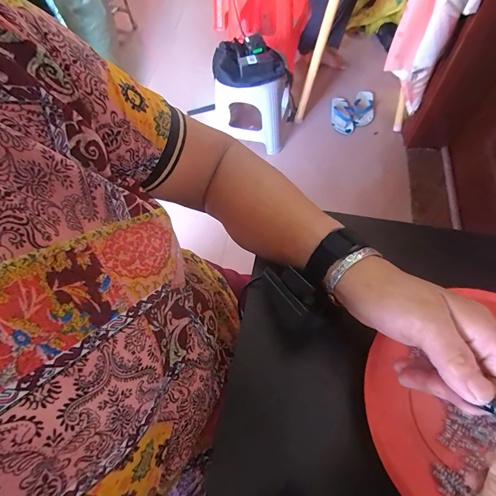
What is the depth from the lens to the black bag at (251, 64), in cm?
119.6
